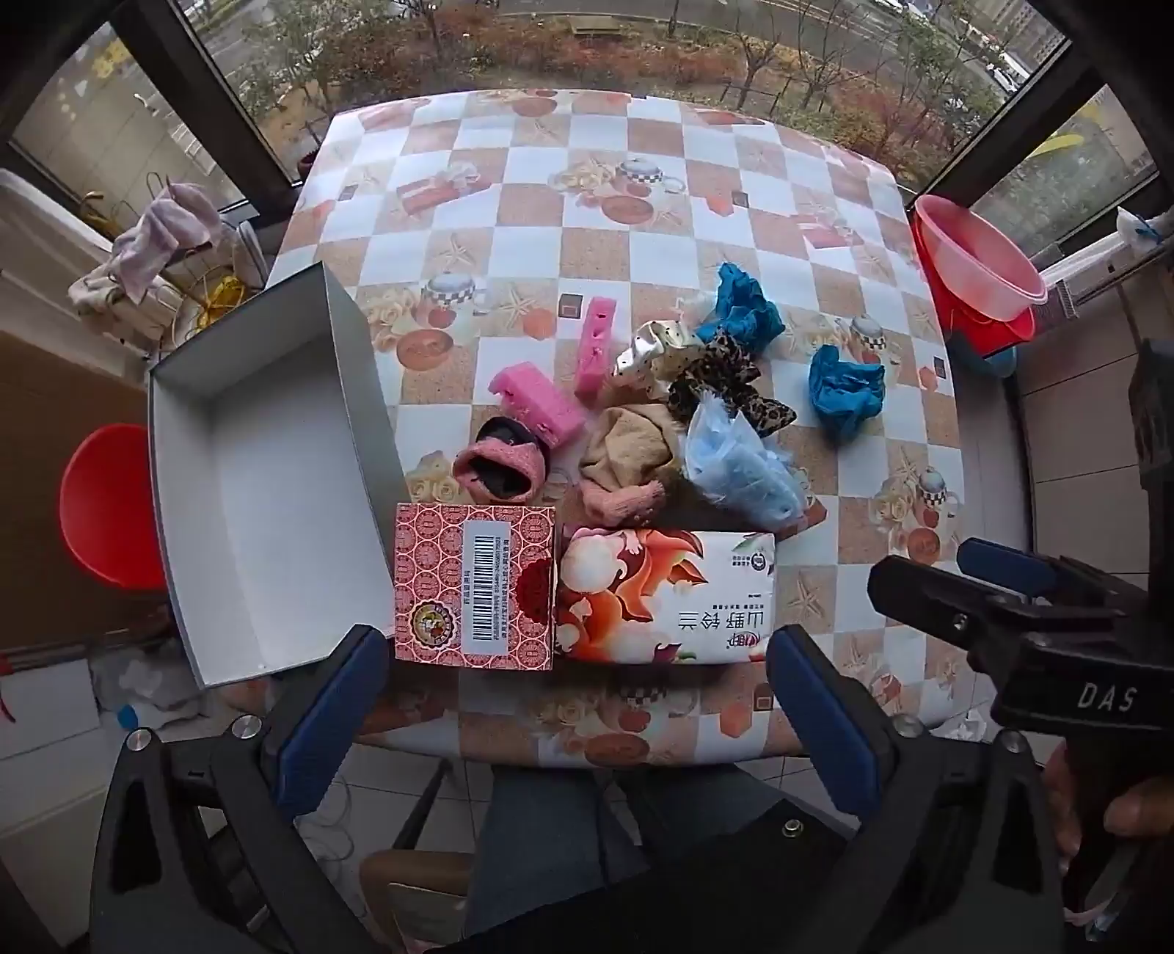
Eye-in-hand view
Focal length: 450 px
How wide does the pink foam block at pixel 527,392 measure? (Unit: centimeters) Something like 3.8 cm.
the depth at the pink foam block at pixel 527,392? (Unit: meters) Somewhere near 0.341 m.
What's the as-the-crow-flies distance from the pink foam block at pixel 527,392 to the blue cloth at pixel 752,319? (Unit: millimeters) Roughly 207 mm in a straight line.
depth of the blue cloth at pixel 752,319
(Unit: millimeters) Around 353 mm.
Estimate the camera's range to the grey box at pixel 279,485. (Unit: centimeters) Roughly 37.1 cm from the viewpoint.
